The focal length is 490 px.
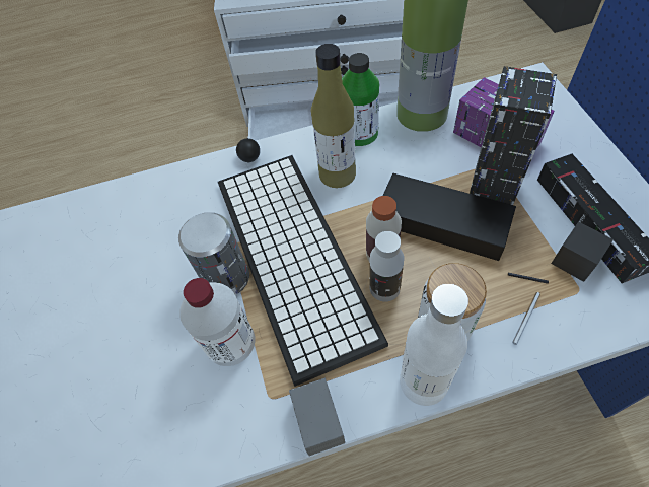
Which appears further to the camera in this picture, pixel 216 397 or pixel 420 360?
pixel 216 397

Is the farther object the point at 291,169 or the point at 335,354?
the point at 291,169

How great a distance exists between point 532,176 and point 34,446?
78.6 centimetres

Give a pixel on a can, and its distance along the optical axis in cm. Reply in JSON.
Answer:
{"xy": [214, 251], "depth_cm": 59.4}

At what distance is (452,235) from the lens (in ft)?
2.252

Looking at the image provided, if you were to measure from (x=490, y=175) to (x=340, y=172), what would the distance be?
219 mm

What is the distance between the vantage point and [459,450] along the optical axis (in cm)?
121.0

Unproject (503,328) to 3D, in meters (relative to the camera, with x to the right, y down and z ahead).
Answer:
(0.233, 0.110, 0.640)

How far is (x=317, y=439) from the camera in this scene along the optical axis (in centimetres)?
54.2

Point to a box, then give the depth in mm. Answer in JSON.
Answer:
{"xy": [513, 133], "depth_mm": 608}

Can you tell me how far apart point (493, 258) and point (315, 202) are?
0.891 ft

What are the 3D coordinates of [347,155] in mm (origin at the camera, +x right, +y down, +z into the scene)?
(34, -130, 731)

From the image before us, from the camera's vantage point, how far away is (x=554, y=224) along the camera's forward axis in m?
0.719

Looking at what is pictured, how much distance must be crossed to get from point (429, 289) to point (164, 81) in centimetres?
184.0

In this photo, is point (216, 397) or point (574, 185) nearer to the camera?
point (216, 397)

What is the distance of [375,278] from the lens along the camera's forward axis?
0.627 metres

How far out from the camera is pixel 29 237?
2.554ft

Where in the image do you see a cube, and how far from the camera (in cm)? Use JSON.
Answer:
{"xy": [581, 252], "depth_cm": 63.7}

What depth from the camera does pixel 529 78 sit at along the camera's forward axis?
1.965 ft

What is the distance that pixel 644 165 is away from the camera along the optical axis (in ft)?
2.849
